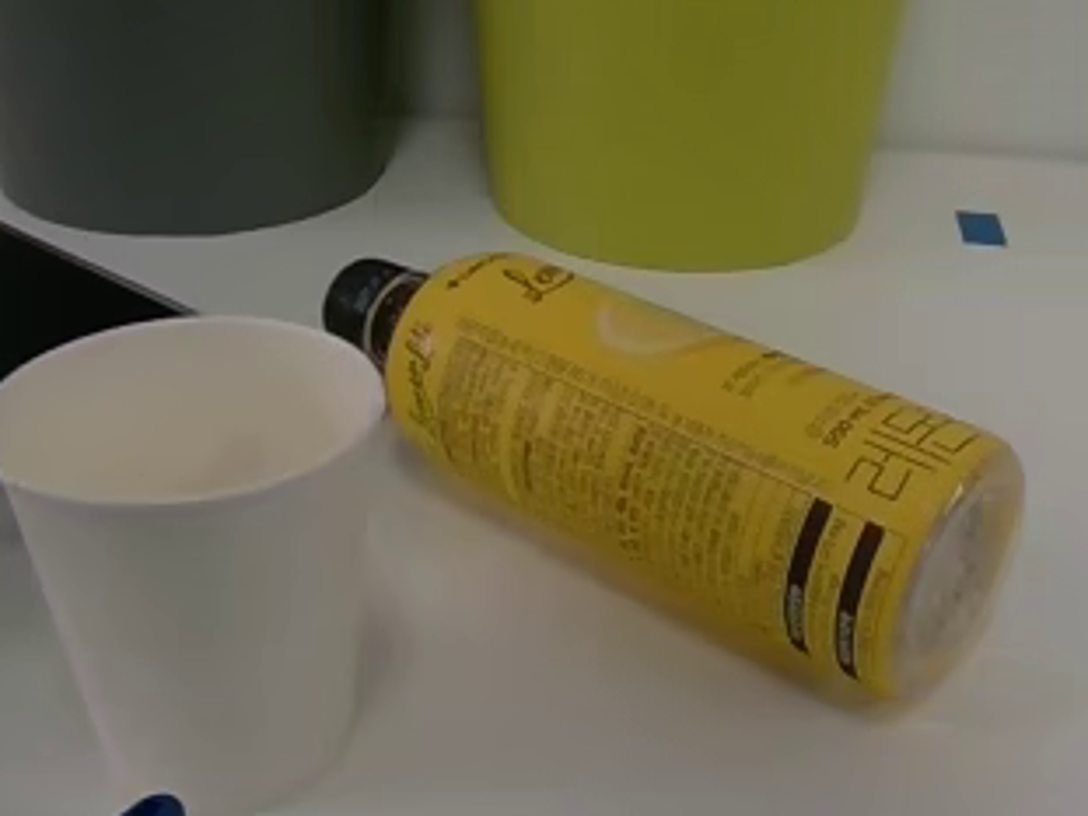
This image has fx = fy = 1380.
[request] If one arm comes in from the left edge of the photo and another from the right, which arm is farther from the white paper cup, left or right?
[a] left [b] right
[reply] [b] right
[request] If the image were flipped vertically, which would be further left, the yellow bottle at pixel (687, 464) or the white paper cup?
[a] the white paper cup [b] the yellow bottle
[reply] [a] the white paper cup
